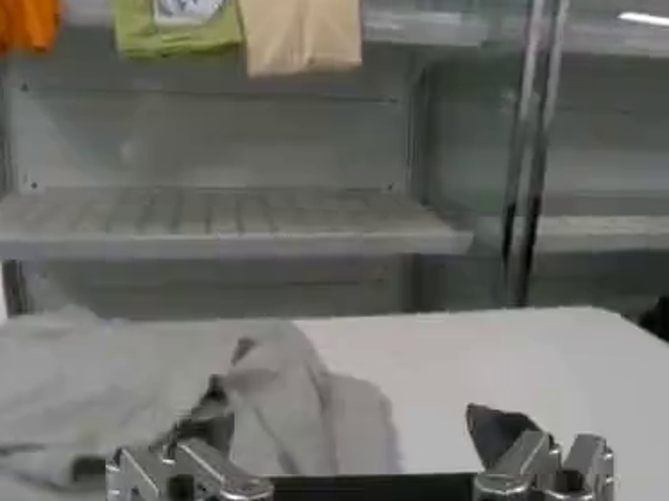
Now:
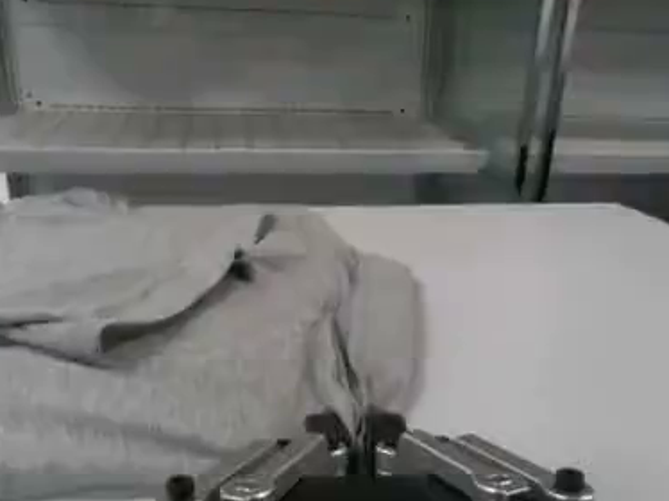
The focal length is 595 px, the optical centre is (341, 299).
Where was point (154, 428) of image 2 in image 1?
out of view
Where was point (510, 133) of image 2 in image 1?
[495, 212]
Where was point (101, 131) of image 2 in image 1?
[94, 216]
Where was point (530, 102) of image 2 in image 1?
[514, 188]
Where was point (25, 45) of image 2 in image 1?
[22, 130]
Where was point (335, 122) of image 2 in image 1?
[324, 202]
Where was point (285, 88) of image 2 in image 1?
[275, 168]
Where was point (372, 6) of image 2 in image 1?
[359, 91]
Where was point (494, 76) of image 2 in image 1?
[478, 160]
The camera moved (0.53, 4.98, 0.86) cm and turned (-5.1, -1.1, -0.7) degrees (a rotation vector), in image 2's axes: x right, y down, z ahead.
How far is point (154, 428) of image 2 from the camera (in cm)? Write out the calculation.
Match in image 1: out of view, so can't triangulate
Depth by eye ≈ 21.9 cm
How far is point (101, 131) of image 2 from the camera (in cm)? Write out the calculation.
Match in image 1: (94, 216)
Lens distortion: small
Corrected for the turn = (94, 216) rotated by (5.1, 1.1, 0.7) degrees = (105, 159)
Disparity in y = 159 - 131 = 28 px
Pixels from centre = 159 - 299 = -140 px
Depth = (focal length × move down - pixels from centre × move ahead) / disparity = (595 × 4.98 - (-140) × 0.86) / 28 = (2963.1 - (-120.4)) / 28 = 3083.5 / 28 = 110.1 cm
